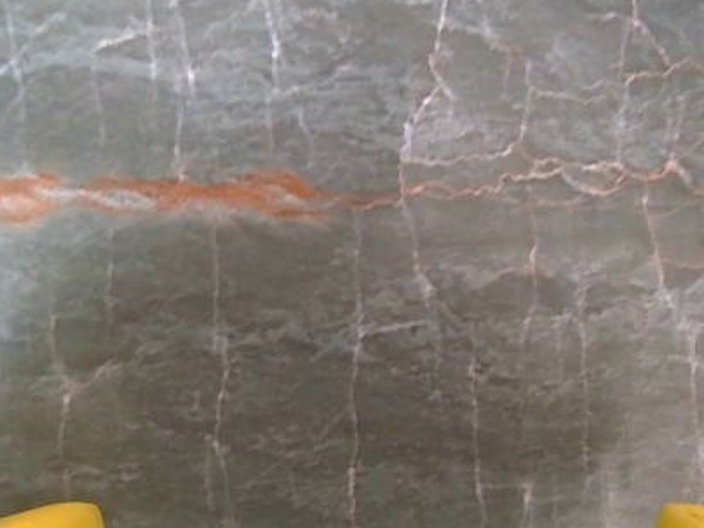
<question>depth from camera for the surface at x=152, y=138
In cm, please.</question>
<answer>8.7 centimeters</answer>
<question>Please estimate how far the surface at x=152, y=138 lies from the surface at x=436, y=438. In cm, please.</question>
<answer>5.6 centimeters</answer>
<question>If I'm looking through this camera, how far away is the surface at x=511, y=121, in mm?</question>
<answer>90 millimeters</answer>
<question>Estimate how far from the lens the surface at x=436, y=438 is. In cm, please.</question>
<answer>9.8 centimeters</answer>
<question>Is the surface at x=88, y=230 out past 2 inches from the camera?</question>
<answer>yes</answer>
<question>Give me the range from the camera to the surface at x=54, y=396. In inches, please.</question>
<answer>3.6 inches</answer>
